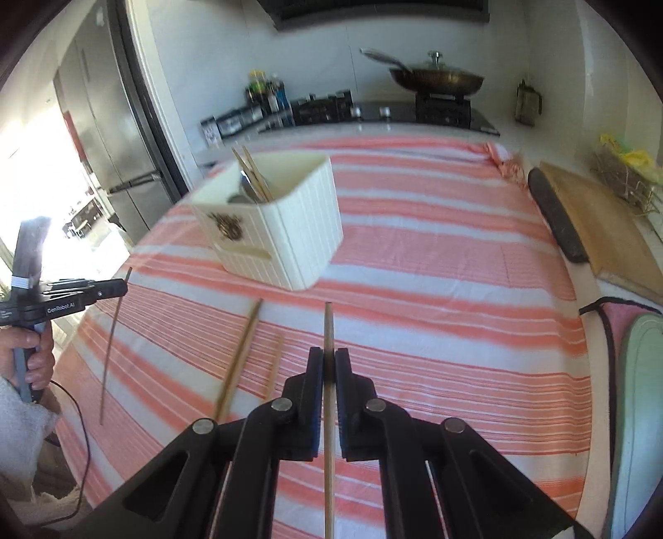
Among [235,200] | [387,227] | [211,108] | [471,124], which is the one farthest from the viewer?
[211,108]

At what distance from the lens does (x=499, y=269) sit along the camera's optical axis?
0.272 m

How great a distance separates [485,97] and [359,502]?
1.280m

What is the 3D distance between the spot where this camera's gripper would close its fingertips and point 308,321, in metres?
0.154

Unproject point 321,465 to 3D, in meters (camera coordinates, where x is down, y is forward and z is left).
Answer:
(0.154, 0.181, 0.004)

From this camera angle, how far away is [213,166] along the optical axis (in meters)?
0.784

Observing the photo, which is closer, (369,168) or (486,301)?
(486,301)

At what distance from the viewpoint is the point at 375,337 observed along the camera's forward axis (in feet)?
0.838

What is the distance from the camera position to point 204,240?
429mm

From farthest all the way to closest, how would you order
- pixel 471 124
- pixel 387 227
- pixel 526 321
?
pixel 471 124
pixel 387 227
pixel 526 321

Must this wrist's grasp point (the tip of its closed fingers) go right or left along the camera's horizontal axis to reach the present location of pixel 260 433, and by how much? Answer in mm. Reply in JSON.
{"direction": "left", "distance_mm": 20}

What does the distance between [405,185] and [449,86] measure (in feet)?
1.458

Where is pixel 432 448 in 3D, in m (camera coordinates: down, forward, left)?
(0.047, 0.059, -0.031)

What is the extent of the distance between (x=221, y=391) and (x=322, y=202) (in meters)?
0.234

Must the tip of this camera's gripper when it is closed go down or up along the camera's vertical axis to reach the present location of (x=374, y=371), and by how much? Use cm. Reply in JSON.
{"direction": "down", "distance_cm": 4.5}

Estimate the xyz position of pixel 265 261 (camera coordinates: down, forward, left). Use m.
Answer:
(-0.030, 0.290, 0.072)

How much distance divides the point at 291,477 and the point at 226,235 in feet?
0.872

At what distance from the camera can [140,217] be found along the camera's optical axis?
1.119 meters

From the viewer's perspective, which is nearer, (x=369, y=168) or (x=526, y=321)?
(x=526, y=321)

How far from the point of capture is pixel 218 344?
28.1 centimetres

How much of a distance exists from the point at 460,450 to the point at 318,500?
0.179 metres

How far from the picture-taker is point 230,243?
29.5cm

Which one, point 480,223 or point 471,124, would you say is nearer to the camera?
point 480,223

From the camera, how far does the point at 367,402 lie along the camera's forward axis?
7.5cm

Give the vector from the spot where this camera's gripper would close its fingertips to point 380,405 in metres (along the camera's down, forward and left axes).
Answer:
(0.001, -0.056, -0.016)

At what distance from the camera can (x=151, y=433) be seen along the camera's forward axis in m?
0.208

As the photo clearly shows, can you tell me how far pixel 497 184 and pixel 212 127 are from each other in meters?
0.906
